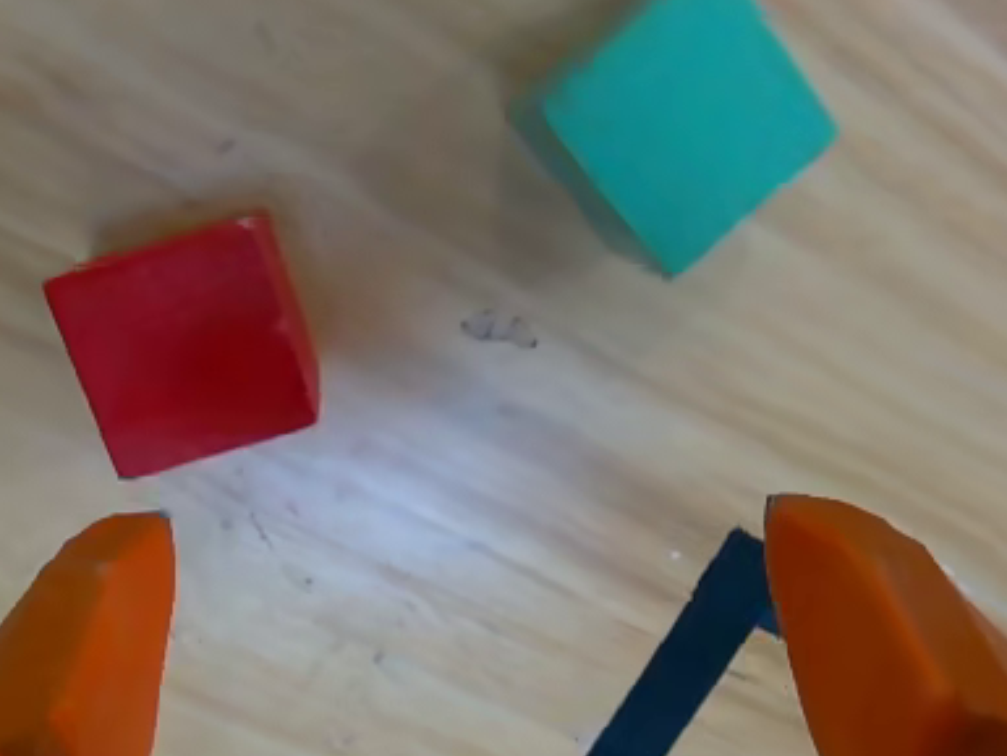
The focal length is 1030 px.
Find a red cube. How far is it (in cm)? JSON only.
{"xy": [187, 343], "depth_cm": 18.9}
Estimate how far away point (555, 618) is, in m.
0.259
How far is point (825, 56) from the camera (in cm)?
21.9
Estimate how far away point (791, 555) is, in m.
0.129
